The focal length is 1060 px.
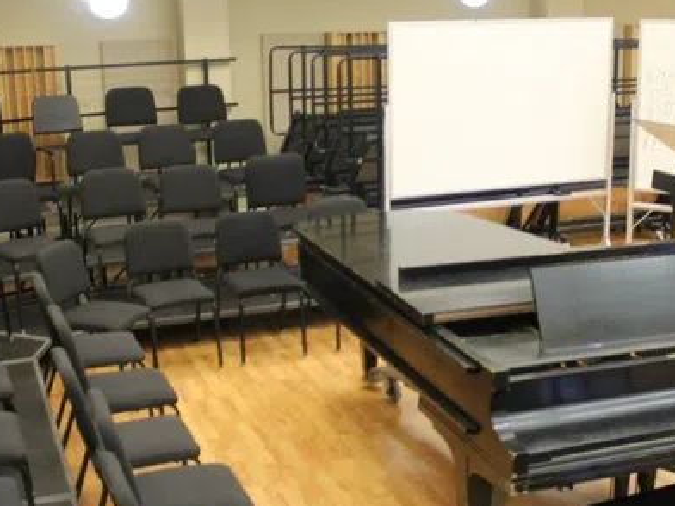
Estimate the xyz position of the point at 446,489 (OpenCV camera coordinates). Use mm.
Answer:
(461, 1000, 4463)

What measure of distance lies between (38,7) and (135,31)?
844 mm

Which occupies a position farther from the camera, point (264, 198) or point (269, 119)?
point (269, 119)

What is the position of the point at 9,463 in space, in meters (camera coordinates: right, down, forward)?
(-1.08, 0.70, 3.48)

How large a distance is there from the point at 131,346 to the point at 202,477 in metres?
1.48

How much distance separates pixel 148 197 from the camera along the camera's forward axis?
7.84 m

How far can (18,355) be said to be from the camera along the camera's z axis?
562cm

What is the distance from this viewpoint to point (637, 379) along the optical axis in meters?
3.31

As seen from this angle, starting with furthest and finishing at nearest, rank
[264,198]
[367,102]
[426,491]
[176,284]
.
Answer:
[367,102] → [264,198] → [176,284] → [426,491]

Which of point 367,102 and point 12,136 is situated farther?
point 367,102

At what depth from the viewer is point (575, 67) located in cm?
646

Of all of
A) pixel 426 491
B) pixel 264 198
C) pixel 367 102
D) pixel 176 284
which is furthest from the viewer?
pixel 367 102

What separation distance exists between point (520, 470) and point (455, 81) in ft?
11.6

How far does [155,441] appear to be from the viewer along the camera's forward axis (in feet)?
12.6

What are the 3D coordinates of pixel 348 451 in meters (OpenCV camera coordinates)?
(0.05, 0.92, 4.88)

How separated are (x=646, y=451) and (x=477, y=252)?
5.01 feet

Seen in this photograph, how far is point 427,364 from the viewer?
358 cm

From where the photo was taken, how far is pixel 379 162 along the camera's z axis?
6413 mm

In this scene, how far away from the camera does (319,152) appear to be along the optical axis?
8385 mm

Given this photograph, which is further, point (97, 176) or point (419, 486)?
point (97, 176)

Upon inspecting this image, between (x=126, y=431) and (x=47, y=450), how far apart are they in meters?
0.71

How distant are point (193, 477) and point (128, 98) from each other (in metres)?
5.61

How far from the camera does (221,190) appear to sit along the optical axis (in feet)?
23.4
